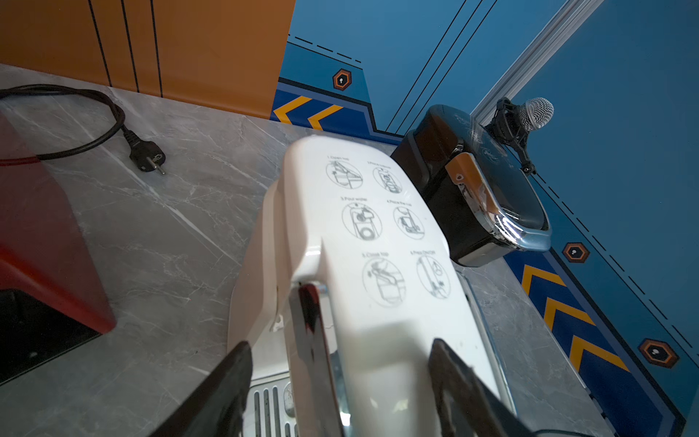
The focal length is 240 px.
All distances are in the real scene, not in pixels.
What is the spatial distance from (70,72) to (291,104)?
0.36 m

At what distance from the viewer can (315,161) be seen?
0.482 feet

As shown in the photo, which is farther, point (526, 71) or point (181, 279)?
point (526, 71)

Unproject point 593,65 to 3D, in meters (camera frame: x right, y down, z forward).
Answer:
(0.555, -0.309, 0.537)

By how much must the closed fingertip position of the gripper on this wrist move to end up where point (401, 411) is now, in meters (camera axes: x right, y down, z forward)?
(0.021, 0.016, -0.008)

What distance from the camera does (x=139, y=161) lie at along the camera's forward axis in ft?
1.09

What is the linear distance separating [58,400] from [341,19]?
598mm

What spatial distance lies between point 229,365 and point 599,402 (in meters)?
0.81

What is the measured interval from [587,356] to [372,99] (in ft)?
2.41

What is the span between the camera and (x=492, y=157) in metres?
0.26

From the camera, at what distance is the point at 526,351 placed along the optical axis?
0.46 metres

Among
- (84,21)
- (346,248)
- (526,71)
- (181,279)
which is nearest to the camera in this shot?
(346,248)

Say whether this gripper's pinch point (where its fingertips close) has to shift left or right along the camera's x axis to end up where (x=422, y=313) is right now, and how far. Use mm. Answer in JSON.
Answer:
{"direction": "right", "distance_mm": 37}

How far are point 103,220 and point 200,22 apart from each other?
0.32 m

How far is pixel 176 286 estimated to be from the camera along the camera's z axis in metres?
0.28

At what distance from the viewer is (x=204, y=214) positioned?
345 millimetres

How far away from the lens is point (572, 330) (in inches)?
22.10

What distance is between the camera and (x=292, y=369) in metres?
0.10

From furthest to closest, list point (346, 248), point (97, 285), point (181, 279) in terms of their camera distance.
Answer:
point (181, 279), point (97, 285), point (346, 248)

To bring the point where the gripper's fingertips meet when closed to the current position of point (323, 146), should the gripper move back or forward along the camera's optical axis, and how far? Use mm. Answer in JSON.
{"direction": "forward", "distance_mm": 62}

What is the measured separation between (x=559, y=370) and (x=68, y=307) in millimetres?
721

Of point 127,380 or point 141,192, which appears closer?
point 127,380

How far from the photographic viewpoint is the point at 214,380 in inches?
2.87

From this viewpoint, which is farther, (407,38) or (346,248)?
(407,38)

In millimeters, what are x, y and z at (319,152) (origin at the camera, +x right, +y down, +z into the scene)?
(-14, -37, 153)

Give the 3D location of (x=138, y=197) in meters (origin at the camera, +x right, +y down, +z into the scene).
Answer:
(-0.266, -0.021, 0.320)

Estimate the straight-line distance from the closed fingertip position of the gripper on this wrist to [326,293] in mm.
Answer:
22
